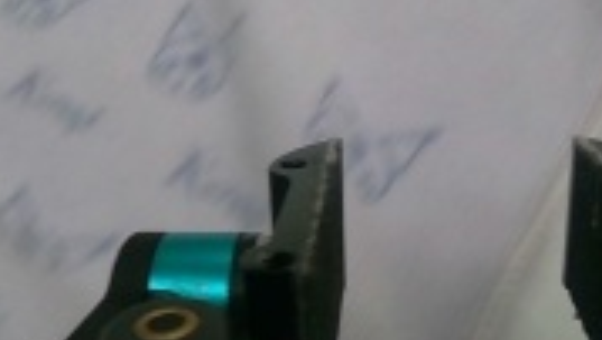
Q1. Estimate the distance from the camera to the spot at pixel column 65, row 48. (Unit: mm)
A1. 191 mm.

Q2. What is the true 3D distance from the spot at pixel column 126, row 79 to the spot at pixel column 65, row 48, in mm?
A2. 21 mm.

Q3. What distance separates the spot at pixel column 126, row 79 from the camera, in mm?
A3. 181 mm.

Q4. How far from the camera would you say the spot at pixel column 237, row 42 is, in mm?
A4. 181 mm.

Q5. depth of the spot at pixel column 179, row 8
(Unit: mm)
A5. 192 mm.

